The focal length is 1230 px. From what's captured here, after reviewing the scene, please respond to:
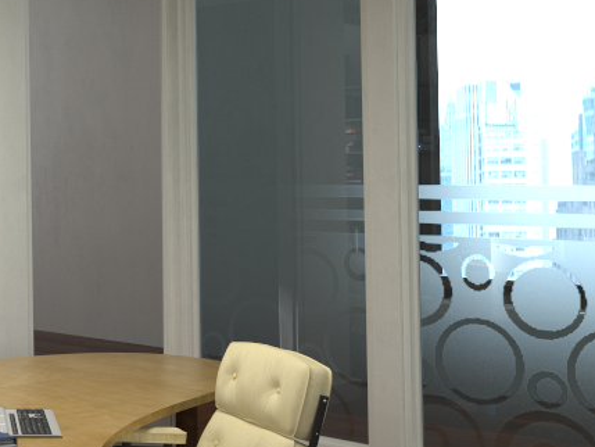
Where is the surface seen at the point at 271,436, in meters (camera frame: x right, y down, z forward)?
(-0.10, 0.74, 4.56)

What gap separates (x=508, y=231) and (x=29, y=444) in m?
3.31

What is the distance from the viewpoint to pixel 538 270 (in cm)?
673

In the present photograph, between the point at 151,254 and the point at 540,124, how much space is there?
5818mm

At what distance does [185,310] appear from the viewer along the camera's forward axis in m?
7.94

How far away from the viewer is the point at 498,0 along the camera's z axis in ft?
22.2

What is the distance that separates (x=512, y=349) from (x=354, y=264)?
945mm

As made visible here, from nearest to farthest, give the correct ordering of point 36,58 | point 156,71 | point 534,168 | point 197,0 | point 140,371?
point 140,371 < point 534,168 < point 197,0 < point 156,71 < point 36,58

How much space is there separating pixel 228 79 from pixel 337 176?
3.12 ft

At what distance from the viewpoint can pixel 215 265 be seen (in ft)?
25.8

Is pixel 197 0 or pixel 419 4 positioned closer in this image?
pixel 419 4

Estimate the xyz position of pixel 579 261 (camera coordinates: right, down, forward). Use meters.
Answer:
(1.27, 0.17, 6.61)

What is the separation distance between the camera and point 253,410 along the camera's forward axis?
468cm

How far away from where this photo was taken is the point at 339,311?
24.2 ft

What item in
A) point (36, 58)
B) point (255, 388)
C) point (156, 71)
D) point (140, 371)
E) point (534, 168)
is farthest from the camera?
point (36, 58)

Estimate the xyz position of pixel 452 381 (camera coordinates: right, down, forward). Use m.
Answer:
(0.75, 0.81, 7.01)

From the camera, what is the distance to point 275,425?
4.55m

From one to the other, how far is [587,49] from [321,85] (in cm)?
145

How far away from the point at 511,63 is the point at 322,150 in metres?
1.16

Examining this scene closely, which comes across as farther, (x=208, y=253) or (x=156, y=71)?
(x=156, y=71)

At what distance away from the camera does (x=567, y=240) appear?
664cm

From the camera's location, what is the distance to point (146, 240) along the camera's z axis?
1193cm

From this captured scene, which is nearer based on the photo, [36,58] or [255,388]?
[255,388]
